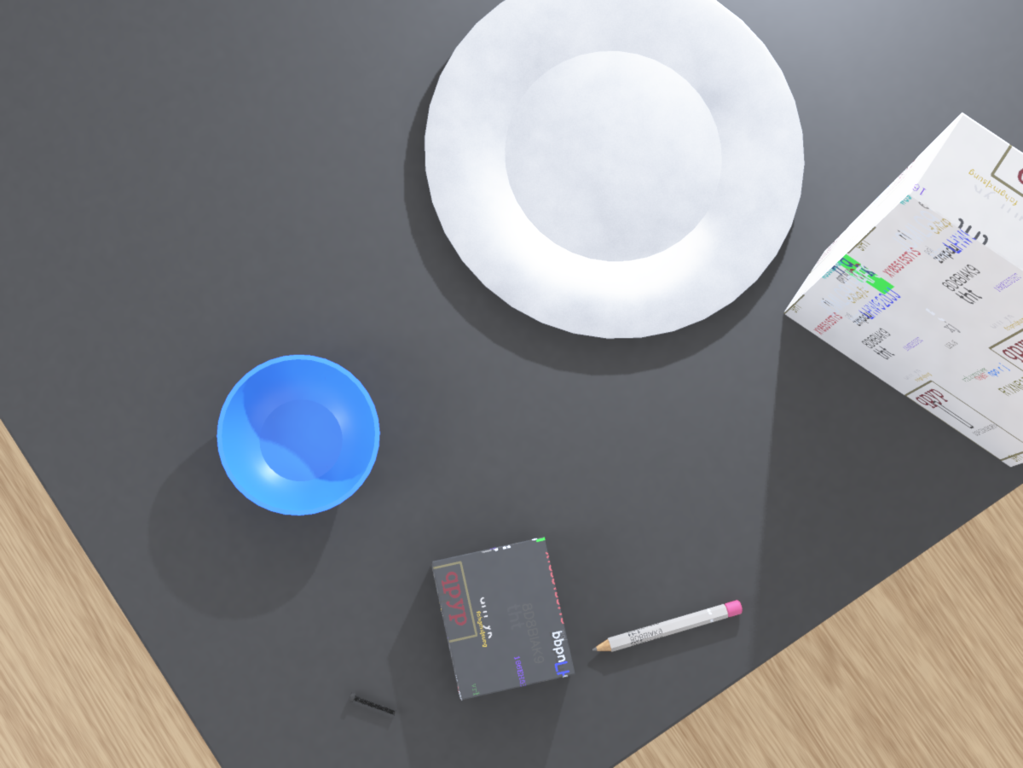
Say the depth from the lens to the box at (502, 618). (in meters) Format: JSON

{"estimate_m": 1.16}

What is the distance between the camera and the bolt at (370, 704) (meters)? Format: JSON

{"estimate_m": 1.17}

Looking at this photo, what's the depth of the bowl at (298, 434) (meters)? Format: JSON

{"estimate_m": 1.20}

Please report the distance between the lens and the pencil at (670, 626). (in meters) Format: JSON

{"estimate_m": 1.19}

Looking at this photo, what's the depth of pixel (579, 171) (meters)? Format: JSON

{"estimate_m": 1.24}

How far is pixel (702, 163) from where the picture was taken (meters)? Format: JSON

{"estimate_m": 1.25}

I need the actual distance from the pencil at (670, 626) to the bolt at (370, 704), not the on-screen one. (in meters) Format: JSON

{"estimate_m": 0.20}

